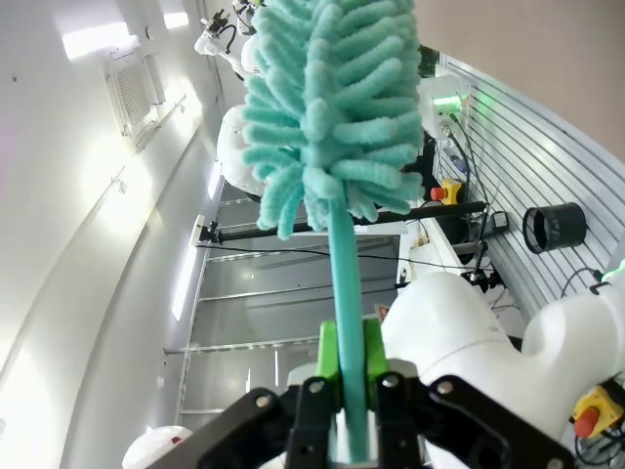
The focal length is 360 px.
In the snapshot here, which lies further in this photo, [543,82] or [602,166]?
[602,166]

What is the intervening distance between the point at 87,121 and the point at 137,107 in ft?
2.592

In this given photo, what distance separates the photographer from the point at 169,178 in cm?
339.3

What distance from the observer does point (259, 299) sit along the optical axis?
328.1 centimetres

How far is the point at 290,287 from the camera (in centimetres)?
335.9

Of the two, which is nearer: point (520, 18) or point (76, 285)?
point (520, 18)

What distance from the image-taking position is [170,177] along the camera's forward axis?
3431 mm

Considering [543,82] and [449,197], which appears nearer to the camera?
[543,82]

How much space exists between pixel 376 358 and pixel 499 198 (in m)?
0.801

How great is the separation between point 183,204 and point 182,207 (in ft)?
0.113

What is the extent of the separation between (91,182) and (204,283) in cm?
166.8

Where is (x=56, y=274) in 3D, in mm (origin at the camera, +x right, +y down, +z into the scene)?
(-1430, 174, 1690)

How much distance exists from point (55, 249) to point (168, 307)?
4.954 feet

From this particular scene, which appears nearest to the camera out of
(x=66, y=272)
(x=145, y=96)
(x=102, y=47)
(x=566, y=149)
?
(x=566, y=149)

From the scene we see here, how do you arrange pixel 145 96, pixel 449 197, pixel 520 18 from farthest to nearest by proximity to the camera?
pixel 145 96 > pixel 449 197 > pixel 520 18

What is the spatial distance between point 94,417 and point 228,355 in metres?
1.276

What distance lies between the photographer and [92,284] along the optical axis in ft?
6.622

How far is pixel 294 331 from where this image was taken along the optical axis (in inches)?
116.96

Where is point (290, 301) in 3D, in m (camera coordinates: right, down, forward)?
(-0.134, 0.530, 3.235)

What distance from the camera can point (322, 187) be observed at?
114 millimetres

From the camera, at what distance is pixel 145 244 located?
281.9cm

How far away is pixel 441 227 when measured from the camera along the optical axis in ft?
3.277

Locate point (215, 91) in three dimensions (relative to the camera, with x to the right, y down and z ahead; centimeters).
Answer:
(-145.2, -246.6, 528.1)
